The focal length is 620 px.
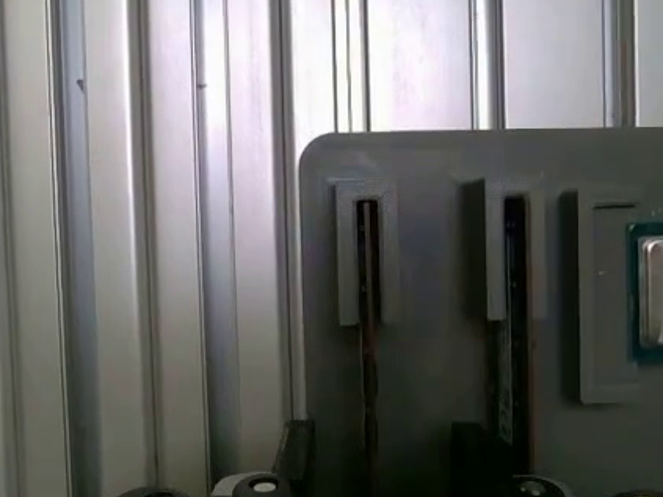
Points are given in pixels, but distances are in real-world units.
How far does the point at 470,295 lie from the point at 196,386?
8.2 cm

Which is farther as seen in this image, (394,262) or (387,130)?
(387,130)

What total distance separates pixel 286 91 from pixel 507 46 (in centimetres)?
6.5

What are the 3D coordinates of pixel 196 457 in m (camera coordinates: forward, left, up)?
(0.179, 0.039, -0.060)

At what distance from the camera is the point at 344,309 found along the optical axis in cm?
15.0

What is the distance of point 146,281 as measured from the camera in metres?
0.176

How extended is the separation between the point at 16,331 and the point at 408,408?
0.112m

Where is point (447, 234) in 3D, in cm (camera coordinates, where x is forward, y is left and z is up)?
(16.8, -3.1, 0.4)

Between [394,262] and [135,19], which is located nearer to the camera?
[394,262]

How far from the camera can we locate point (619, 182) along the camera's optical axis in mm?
168

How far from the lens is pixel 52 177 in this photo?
17.5 cm

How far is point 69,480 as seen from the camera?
0.584 feet

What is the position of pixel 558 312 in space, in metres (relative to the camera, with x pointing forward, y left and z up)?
(0.170, -0.063, -0.018)

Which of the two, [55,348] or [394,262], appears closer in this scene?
[394,262]

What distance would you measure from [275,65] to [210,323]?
0.076m

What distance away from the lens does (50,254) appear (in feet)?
0.576

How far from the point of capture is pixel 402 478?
17.0 cm

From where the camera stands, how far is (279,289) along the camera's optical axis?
0.177m

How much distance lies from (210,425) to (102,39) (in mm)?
113

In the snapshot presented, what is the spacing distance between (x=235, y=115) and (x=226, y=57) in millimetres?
16

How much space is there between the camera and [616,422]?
6.82 inches
